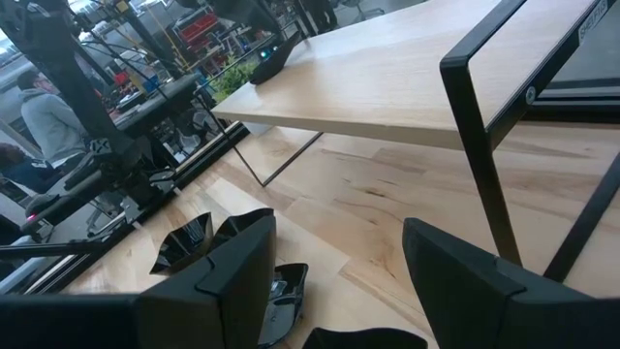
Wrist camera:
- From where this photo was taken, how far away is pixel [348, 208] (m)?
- Pixel [348, 208] sits about 0.366 metres away.
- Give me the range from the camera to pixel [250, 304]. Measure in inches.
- I'd say 3.1 inches.
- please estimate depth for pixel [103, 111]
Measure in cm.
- Roughly 58.9 centimetres.
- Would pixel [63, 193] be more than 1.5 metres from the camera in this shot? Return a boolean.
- False
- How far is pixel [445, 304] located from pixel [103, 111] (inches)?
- Close to 26.8 inches.
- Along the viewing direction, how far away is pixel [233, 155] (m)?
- Pixel [233, 155] sits about 0.701 metres away.
